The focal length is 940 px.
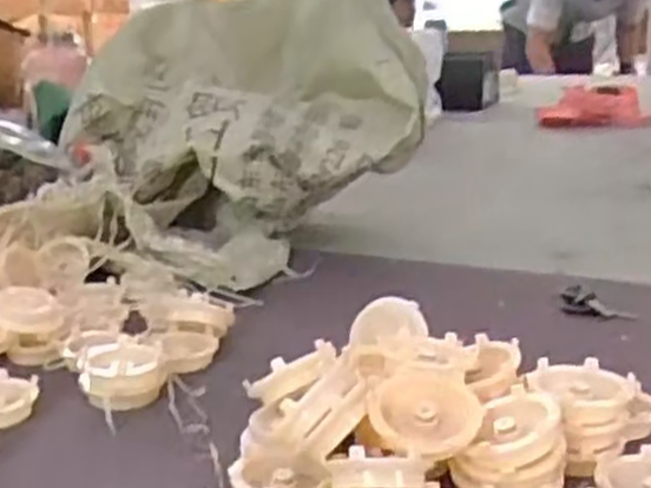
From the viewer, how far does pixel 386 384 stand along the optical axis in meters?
0.53

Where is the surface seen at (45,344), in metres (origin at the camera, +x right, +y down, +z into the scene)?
(-0.210, 0.075, 0.694)

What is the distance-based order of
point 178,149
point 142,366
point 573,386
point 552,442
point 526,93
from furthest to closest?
1. point 526,93
2. point 178,149
3. point 142,366
4. point 573,386
5. point 552,442

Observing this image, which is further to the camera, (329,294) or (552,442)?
(329,294)

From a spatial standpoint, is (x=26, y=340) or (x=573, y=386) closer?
(x=573, y=386)

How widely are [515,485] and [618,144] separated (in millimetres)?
1244

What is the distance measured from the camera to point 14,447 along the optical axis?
57.8 cm

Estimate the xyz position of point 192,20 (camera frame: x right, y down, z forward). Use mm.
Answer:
(-142, -239, 1006)

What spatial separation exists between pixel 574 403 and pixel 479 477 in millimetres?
79

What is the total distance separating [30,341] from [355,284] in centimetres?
35.5

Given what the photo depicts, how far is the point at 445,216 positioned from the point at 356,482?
2.322ft

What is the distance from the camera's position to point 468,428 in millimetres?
497

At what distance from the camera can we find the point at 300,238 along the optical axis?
41.72 inches

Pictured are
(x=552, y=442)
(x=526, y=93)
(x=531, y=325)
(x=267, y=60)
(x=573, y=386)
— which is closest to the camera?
(x=552, y=442)

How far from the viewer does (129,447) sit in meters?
0.58

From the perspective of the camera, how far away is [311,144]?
0.93 meters

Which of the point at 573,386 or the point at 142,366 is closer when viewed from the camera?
the point at 573,386

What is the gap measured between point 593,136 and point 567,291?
926mm

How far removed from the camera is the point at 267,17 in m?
1.04

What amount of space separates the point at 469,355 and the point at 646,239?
632 mm

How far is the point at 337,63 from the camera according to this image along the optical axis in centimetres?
108.6

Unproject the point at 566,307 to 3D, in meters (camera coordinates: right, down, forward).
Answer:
(0.207, 0.054, 0.828)

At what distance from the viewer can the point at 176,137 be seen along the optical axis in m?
0.90
